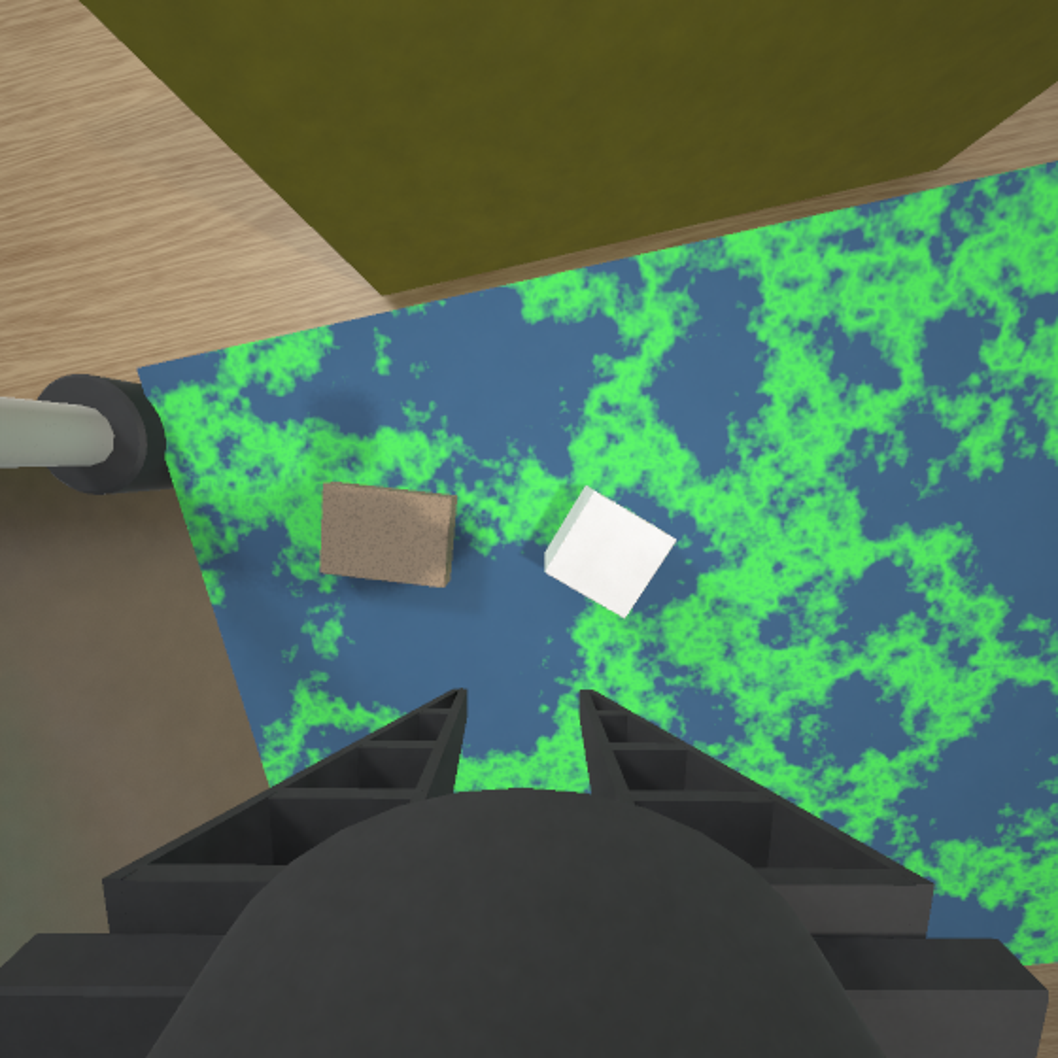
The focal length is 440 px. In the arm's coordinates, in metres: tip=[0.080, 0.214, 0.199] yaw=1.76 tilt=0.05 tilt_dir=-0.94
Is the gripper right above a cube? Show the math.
Cube: at (607, 552)
Spot straight below the gripper: (539, 536)
Error right in the image ≈ 0.045 m
Error up in the image ≈ 0.002 m
Image right, in the arm's axes = (cos(yaw), sin(yaw)) = (cos(1.76), sin(1.76)) = (-0.188, 0.982)
Image up, in the arm's axes = (-sin(yaw), cos(yaw)) = (-0.982, -0.188)
Move = error right × image right + error up × image up = 0.045 × (-0.188, 0.982) + 0.002 × (-0.982, -0.188) = (-0.010, 0.044) m
Target = tip + move = (0.080, 0.214) + (-0.010, 0.044) = (0.070, 0.258) m
Distance to move = √((-0.010)² + 0.044²) = 0.045 m
Lined up (within 0.02 m)? 0.045 ≥ 0.02, so no
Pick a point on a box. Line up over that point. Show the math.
Box: at (388, 533)
Spot straight below the gripper: (539, 536)
Error right in the image ≈ -0.113 m
Error up in the image ≈ 0.004 m
Image right, in the arm's axes = (cos(yaw), sin(yaw)) = (cos(1.76), sin(1.76)) = (-0.188, 0.982)
Image up, in the arm's axes = (-sin(yaw), cos(yaw)) = (-0.982, -0.188)
Move = error right × image right + error up × image up = -0.113 × (-0.188, 0.982) + 0.004 × (-0.982, -0.188) = (0.017, -0.112) m
Target = tip + move = (0.080, 0.214) + (0.017, -0.112) = (0.097, 0.102) m
Distance to move = √(0.017² + (-0.112)²) = 0.113 m
Lined up already (within 0.02 m)? 0.113 ≥ 0.02, so no
